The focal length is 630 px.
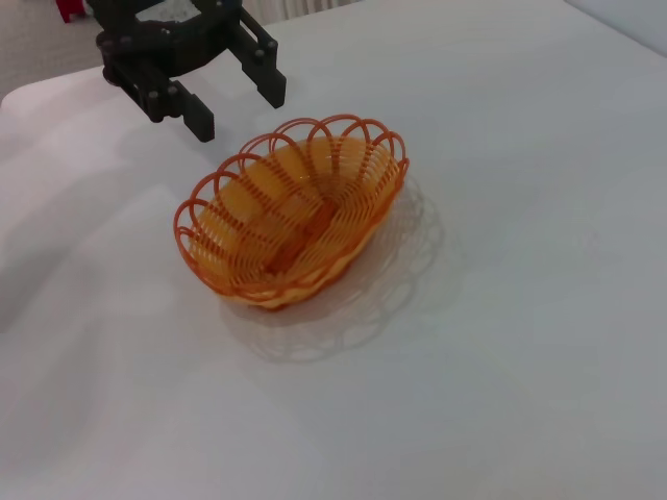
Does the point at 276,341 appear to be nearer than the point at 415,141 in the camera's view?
Yes

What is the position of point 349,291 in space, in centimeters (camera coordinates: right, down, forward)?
(0.5, 2.4, 38.1)

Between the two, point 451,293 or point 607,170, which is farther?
point 607,170

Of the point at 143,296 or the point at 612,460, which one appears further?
the point at 143,296

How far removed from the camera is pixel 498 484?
28.0 centimetres

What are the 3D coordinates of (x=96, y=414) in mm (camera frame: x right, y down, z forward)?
(-130, 87, 339)

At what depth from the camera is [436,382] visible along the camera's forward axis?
1.063ft

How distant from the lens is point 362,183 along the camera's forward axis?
42.4 centimetres

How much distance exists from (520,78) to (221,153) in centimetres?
26.3

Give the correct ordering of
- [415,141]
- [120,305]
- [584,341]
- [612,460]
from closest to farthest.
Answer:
[612,460] < [584,341] < [120,305] < [415,141]

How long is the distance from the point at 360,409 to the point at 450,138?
25.4 cm

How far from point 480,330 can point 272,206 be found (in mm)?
166

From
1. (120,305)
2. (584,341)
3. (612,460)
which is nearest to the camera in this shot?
(612,460)

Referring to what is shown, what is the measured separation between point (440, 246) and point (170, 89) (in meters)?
0.188

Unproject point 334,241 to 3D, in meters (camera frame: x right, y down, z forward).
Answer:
(-0.004, -0.007, 0.406)

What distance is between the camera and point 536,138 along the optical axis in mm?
476

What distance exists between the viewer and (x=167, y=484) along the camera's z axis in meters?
0.302

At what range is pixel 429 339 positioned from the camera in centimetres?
34.6

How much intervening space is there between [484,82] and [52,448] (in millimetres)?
430

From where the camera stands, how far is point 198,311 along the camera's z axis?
38.5 cm

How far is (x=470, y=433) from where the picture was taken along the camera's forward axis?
0.985ft

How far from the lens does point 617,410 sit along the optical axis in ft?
0.983

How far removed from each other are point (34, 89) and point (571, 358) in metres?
0.595
